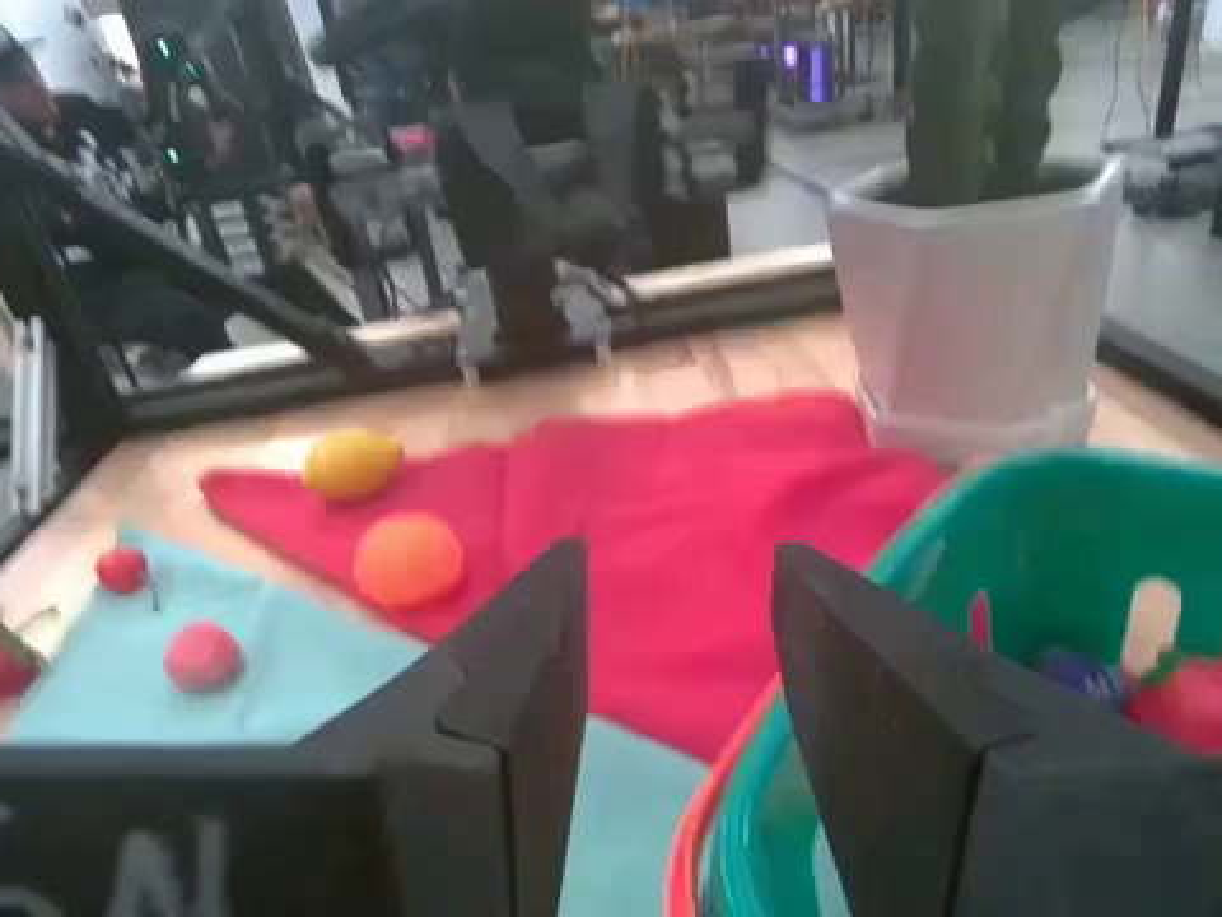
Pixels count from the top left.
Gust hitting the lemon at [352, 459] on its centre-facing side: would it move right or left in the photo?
Left
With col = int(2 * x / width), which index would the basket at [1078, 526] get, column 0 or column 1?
Column 1
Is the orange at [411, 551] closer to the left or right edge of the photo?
Left
